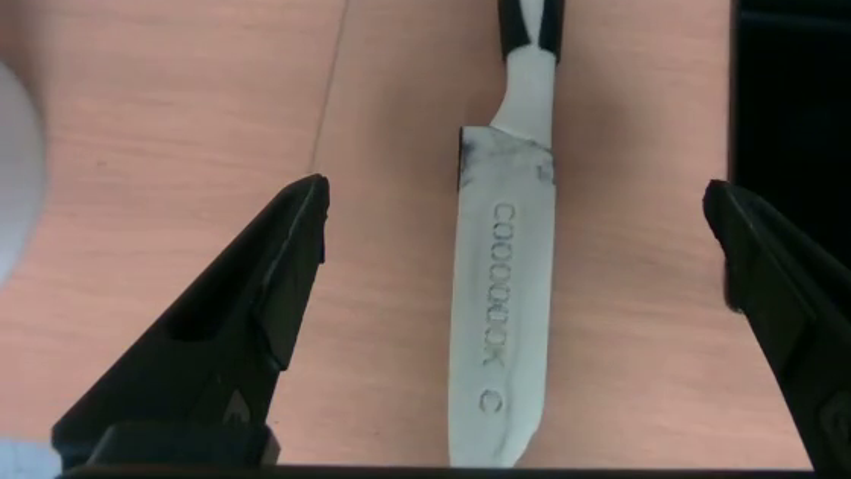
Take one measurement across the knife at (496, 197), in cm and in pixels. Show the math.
Real size: about 3.8 cm
Endpoints: (459, 196), (553, 201)
Apparent size = sqrt((553 - 459)^2 + (201 - 196)^2) = 94 px
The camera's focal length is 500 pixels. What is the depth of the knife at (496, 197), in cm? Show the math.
Depth = focal length * real size / apparent size = 500 * 3.8 / 94 = 20.2 cm
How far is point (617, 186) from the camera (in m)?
0.213
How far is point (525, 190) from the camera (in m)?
0.200
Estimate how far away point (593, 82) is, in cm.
22.6
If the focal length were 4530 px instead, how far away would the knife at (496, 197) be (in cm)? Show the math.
Depth = focal length * real size / apparent size = 4530 * 3.8 / 94 = 183.1 cm
